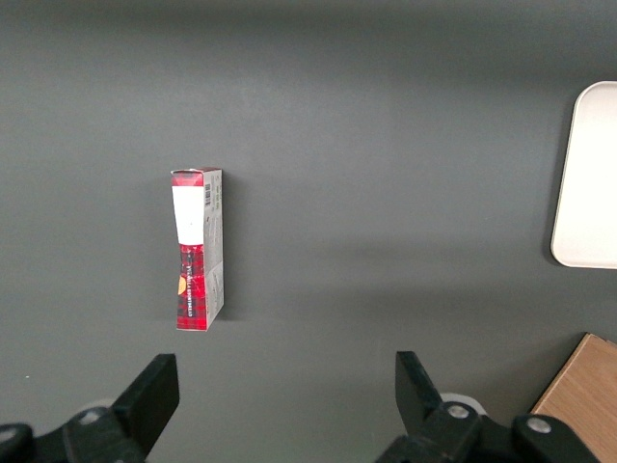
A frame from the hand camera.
[request] What's the distance to point (389, 35) from the camera position in mm? No need to be exact. Answer in a sentence.
[reply] Along the camera's viewing axis, point (389, 35) is 496 millimeters out.
[request] Need the farther of point (147, 362) and point (169, 107) from the camera. Answer in a sentence.
[reply] Ranking point (147, 362) and point (169, 107) by depth, the farther comes out as point (147, 362).
[request] closer to camera: point (154, 397) or point (563, 93)? Answer in a sentence.
[reply] When point (154, 397) and point (563, 93) are compared by distance to the camera, the closer is point (154, 397).
